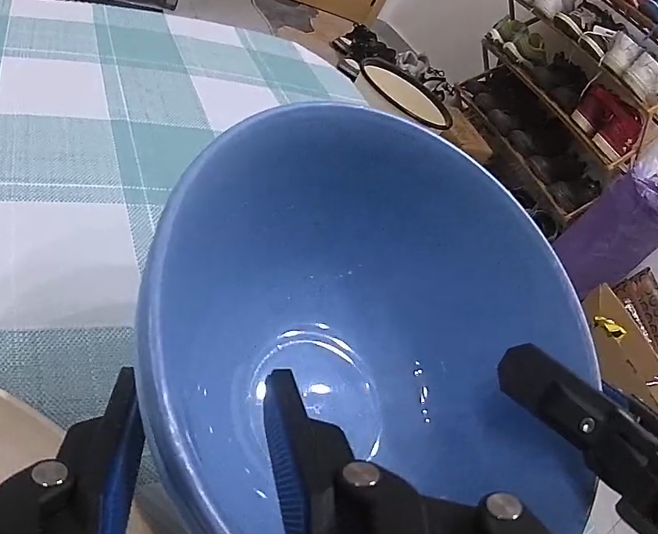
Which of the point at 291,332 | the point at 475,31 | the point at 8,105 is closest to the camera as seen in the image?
the point at 291,332

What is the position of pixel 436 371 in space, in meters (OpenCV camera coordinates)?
(0.054, 0.050, 0.229)

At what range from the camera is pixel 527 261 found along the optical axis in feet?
0.733

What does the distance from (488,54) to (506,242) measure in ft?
7.285

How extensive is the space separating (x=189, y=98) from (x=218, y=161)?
31.3 centimetres

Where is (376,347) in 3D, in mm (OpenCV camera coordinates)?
(24, 38, 230)

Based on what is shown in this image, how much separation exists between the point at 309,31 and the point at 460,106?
0.831 m

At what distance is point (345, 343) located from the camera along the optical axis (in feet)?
0.738

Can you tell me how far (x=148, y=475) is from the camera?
19.6 cm

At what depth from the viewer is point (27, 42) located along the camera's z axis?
0.347 metres

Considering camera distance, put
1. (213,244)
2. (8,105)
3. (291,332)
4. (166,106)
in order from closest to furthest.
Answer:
(213,244), (291,332), (8,105), (166,106)

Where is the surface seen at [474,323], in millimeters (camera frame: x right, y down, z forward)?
(73, 27, 229)

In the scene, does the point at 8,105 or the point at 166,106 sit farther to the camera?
the point at 166,106

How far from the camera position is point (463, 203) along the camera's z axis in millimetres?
223

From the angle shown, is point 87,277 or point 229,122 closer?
point 87,277

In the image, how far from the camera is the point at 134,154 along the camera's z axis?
328 mm

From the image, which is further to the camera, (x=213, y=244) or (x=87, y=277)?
(x=87, y=277)

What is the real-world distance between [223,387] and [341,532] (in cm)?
10.1

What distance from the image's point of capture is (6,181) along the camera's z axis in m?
0.253

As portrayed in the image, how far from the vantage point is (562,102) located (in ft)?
5.594

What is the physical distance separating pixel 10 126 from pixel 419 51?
107.43 inches

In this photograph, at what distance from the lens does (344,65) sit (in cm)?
201.9

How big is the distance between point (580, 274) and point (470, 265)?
1670mm
